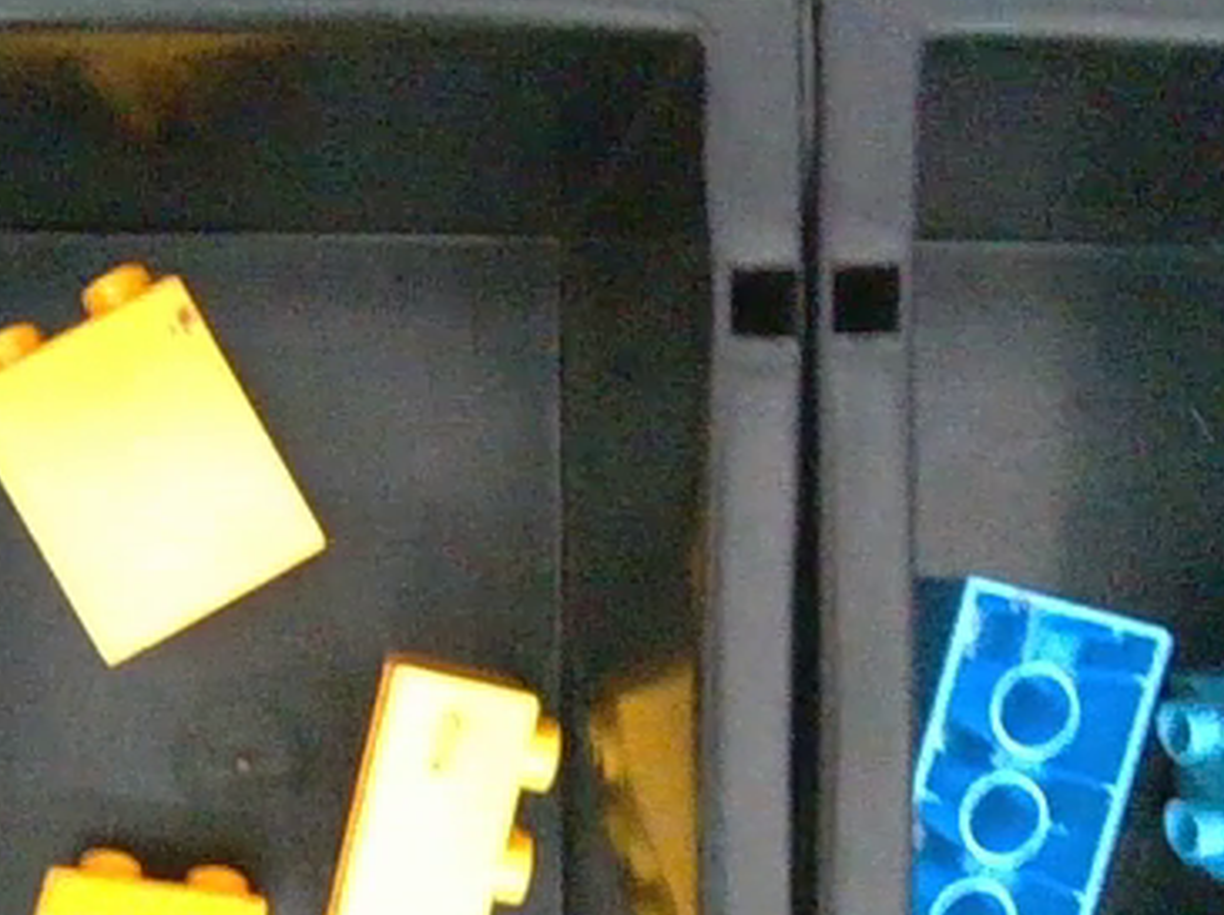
Want the yellow brick at (135, 464) closer to the image centre? Push it from which side, right or left?
A. right
B. left
B

Suppose a light puff of air blows the blue lego at (1044, 685) slightly toward the camera's right. Do the blue lego at (1044, 685) and the yellow brick at (135, 464) end up closer together or further apart?
A. further apart
B. closer together
A

